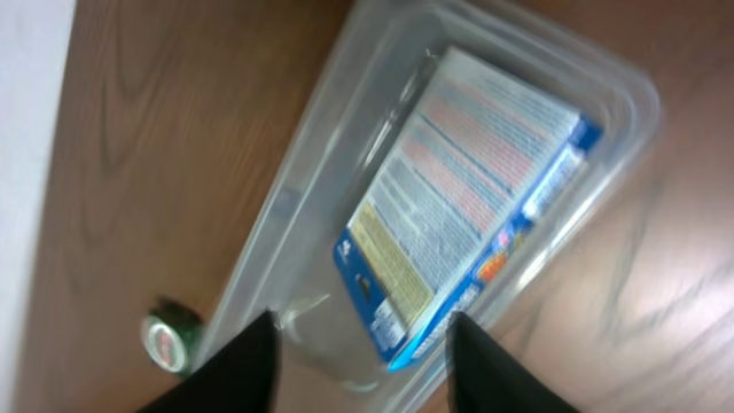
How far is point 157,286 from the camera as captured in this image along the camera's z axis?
1.402 ft

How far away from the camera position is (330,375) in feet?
1.119

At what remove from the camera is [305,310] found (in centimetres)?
34.1

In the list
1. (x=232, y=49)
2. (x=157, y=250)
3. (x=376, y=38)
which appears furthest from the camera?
(x=157, y=250)

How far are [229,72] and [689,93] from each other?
33.1 centimetres

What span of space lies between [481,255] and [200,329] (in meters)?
0.335

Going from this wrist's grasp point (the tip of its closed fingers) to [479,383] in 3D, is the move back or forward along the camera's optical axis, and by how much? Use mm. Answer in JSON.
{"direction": "back", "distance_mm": 25}

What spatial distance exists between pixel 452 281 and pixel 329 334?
169mm

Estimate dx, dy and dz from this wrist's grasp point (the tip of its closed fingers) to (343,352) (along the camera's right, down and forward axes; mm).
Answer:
(-18, 97, 236)

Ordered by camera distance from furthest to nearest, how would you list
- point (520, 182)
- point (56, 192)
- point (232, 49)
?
point (56, 192)
point (232, 49)
point (520, 182)

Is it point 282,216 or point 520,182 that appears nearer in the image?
point 520,182

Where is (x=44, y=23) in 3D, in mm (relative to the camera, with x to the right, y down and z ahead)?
(-337, -191, 389)

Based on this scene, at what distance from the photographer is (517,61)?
23.6 centimetres

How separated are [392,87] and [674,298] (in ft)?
0.736

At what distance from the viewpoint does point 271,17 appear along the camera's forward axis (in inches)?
12.01

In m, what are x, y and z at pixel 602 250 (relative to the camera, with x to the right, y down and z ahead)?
(0.151, 0.029, 0.234)

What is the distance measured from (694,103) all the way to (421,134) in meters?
0.150

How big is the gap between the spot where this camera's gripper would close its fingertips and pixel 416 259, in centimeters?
13.2

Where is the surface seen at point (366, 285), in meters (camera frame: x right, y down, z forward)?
(0.002, 0.053, 0.247)

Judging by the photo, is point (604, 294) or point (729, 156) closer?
point (729, 156)

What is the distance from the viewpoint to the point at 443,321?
8.24 inches

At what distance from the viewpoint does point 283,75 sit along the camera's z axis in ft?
1.016

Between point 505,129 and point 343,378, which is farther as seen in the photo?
point 343,378

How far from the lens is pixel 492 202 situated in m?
0.198

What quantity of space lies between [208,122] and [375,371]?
27.5 centimetres

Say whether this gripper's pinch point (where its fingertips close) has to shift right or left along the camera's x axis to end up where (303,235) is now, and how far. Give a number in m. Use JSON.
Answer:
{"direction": "left", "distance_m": 0.053}

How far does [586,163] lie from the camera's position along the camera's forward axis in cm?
22.9
